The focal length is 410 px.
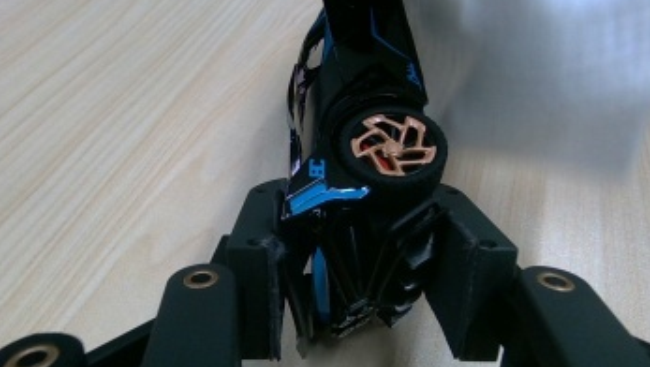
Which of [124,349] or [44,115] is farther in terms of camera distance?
[44,115]

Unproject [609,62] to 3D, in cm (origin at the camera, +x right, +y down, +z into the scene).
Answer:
(13.3, -5.7, 19.2)

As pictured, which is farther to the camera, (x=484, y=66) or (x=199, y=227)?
(x=484, y=66)

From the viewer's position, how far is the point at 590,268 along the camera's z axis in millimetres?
132

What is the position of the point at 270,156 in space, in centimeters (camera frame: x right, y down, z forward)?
(-2.3, -1.1, 17.0)

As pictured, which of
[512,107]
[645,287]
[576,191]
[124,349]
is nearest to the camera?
[124,349]

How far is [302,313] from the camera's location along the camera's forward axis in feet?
0.285

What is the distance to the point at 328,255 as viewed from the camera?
0.262 ft

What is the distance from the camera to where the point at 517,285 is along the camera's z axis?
69 millimetres

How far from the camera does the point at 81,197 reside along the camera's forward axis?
0.163 m

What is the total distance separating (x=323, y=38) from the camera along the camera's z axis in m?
0.107

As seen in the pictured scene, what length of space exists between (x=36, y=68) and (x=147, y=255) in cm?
15.1

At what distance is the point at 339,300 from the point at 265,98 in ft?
0.427

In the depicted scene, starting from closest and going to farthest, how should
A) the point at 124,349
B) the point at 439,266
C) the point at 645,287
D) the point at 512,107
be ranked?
the point at 124,349 → the point at 439,266 → the point at 645,287 → the point at 512,107

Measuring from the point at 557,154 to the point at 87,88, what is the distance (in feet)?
0.727

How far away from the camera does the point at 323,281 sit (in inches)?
3.31

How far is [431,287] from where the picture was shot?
8.6 cm

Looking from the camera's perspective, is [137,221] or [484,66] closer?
[137,221]

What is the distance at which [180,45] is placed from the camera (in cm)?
22.3

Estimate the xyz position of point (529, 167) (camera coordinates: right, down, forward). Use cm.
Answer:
(7.9, -0.6, 15.8)

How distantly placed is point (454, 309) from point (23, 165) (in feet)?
0.621

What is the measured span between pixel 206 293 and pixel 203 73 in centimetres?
16.6

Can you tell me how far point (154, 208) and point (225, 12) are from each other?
141 mm
